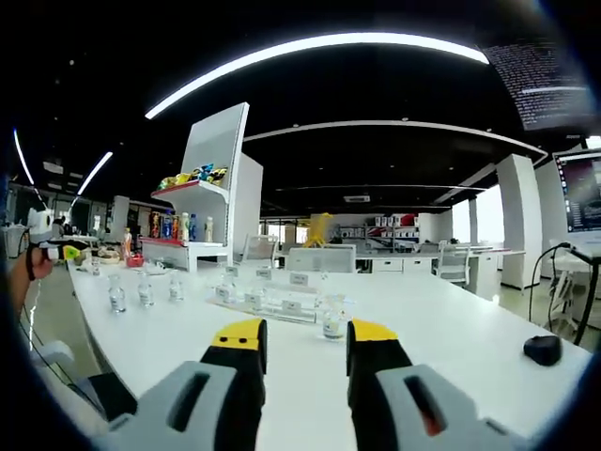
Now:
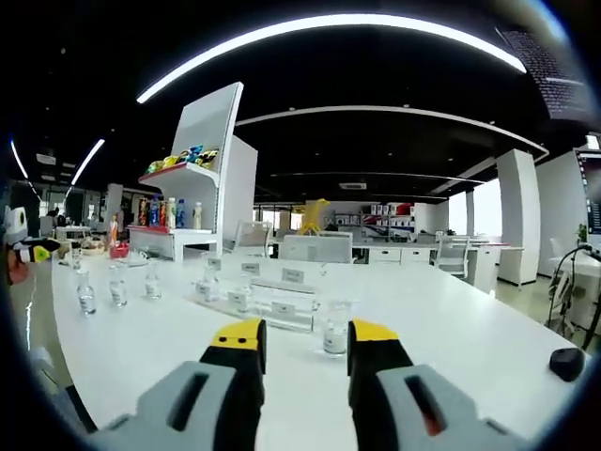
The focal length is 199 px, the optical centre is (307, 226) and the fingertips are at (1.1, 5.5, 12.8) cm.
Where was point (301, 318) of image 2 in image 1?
[306, 314]
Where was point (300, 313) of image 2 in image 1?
[305, 310]
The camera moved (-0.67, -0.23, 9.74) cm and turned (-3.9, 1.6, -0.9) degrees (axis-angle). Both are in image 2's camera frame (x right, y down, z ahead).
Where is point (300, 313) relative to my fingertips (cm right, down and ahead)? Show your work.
Match in image 1: (305, 310)
Lens distortion: small
With the camera's turn undone = (305, 310) rotated by (3.9, -1.6, 0.9) degrees = (298, 294)
Disparity in y = 294 - 313 = -19 px
Pixels from centre = 294 - 226 = 68 px
Depth = (focal length · move down - pixels from centre · move ahead) / disparity = (199 · (-0.23) - 68 · 9.74) / (-19) = (-45.77 - 662.32) / (-19) = -708.09 / (-19) = 37.3 cm
Right of the camera ≈ -1.5 cm
Down from the camera ≈ 17.5 cm
From the fingertips = (right, down, depth) - fingertips = (-1.5, 17.5, 37.3) - (1.1, 5.5, 12.8) = (-2.6, 12.0, 24.5) cm
Between the fingers? no
